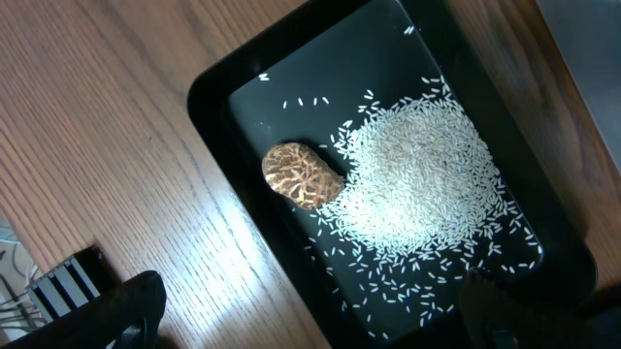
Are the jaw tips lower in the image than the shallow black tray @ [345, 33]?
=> Yes
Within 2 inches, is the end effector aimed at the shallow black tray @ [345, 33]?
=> No
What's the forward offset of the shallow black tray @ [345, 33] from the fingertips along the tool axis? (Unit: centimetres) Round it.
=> 20 centimetres
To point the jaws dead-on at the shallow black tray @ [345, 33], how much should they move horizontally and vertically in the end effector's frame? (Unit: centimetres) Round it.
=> 3 centimetres right, 6 centimetres up
